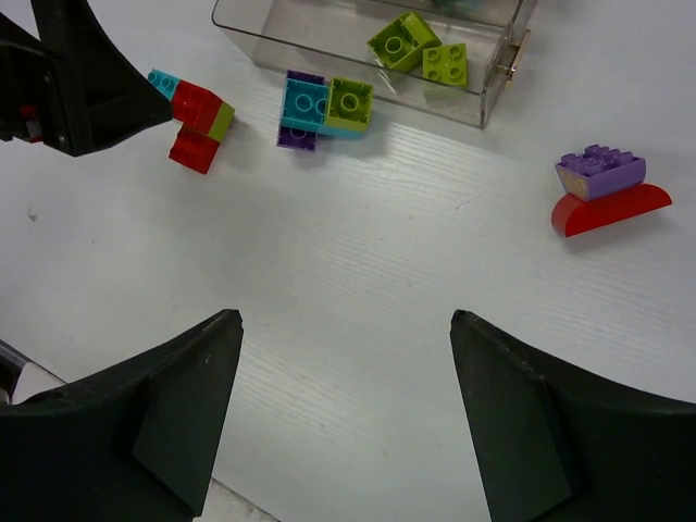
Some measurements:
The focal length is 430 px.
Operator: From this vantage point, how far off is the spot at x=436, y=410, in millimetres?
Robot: Depth: 320 millimetres.
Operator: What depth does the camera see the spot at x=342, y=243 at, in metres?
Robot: It's roughly 0.353 metres from the lens.
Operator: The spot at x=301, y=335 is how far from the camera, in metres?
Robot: 0.357 metres or so.
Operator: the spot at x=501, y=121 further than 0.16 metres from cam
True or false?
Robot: True.
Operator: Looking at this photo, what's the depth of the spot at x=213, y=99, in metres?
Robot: Somewhere near 0.343 metres.
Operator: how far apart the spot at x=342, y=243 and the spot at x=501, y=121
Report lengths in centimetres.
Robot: 15.5 centimetres
